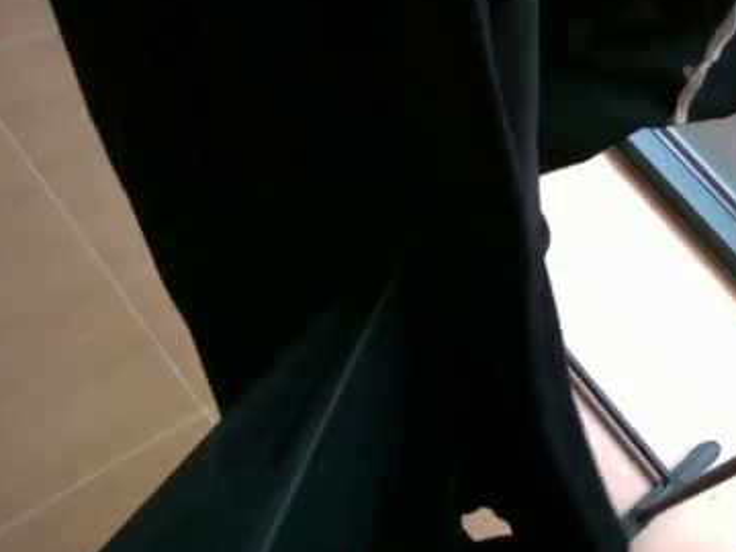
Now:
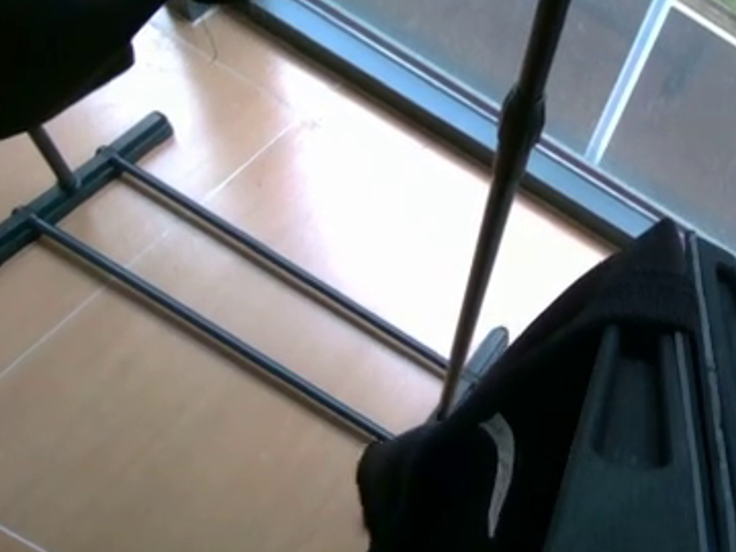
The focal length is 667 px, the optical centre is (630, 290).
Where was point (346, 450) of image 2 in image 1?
hidden
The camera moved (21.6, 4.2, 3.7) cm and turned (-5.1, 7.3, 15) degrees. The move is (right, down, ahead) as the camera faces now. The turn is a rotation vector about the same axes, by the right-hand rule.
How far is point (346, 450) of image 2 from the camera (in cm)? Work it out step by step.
In image 1: hidden, so can't triangulate
Estimated depth ≈ 102.9 cm
